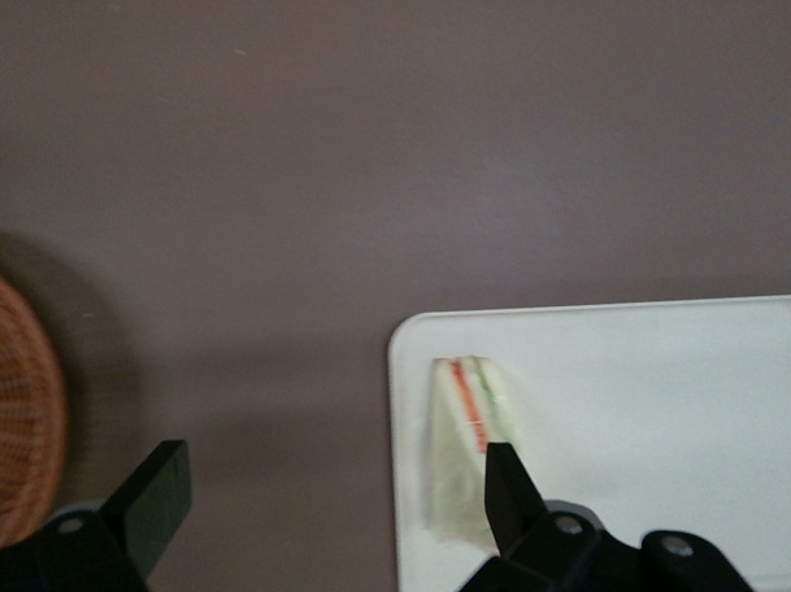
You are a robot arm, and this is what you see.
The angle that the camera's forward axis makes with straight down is 4°.
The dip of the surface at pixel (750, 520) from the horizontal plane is 0°.
